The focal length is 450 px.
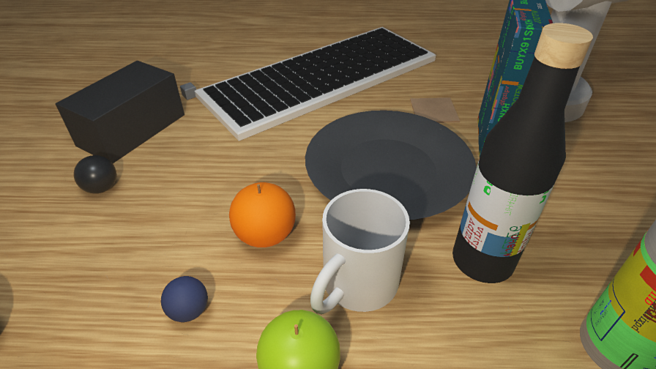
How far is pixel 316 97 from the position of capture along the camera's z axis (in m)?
0.64

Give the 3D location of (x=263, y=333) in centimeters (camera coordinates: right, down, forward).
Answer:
(-4.8, 11.1, 34.0)

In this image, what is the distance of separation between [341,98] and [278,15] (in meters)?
0.32

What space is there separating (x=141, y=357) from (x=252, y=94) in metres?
0.38

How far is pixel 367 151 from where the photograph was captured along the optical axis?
563 millimetres

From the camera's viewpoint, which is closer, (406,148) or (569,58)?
(569,58)

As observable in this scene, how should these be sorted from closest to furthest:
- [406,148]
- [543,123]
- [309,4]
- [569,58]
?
1. [569,58]
2. [543,123]
3. [406,148]
4. [309,4]

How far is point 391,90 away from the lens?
0.68 meters

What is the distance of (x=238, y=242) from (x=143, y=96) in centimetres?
23.4

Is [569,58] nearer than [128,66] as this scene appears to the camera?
Yes

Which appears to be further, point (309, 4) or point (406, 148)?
point (309, 4)

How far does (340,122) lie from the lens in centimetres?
58.4

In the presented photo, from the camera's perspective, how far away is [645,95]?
664 millimetres

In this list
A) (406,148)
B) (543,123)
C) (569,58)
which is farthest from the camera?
(406,148)

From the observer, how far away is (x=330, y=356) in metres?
0.33

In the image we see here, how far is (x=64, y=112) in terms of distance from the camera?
53.4 centimetres

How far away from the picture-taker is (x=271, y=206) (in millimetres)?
423

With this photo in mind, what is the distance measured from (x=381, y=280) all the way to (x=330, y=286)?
2.01 inches

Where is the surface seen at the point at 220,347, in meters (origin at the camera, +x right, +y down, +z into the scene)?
(-0.090, 0.136, 0.380)

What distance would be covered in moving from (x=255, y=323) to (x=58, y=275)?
201mm

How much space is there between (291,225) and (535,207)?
0.22 metres

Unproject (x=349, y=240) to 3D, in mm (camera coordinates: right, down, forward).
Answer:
(21, 54, 440)

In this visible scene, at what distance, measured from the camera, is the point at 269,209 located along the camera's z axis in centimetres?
42.0
